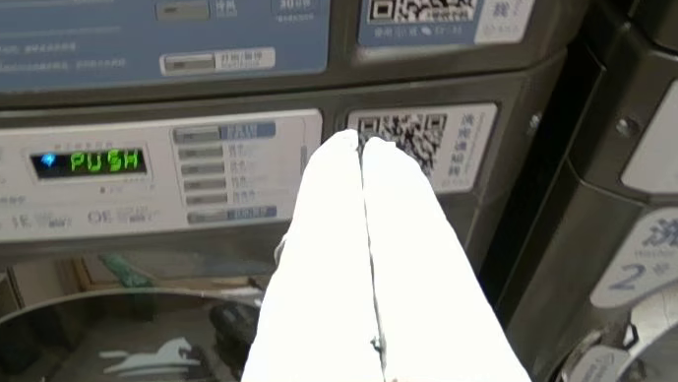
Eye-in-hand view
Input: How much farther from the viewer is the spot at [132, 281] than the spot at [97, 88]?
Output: 16.6 centimeters.
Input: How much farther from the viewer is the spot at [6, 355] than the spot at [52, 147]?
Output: 23.4 centimeters.
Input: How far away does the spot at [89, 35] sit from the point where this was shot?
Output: 33.9 centimeters.
